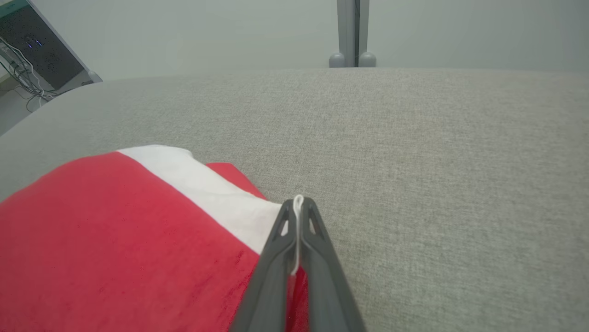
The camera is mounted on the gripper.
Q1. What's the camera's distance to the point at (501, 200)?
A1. About 4.9 inches

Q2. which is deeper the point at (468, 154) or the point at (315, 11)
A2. The point at (315, 11)

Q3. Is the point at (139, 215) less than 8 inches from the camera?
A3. Yep

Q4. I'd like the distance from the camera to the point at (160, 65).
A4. About 29.7 inches

